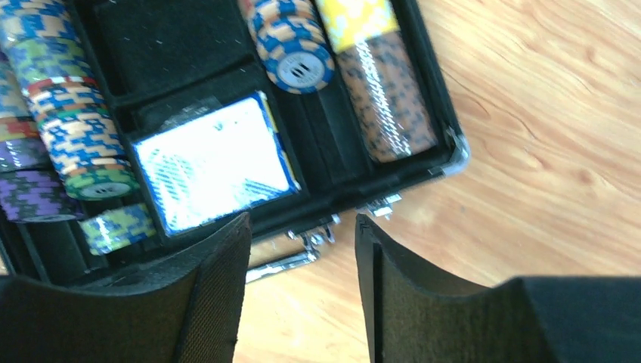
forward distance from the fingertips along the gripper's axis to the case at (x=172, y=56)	0.125 metres
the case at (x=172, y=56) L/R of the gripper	Left
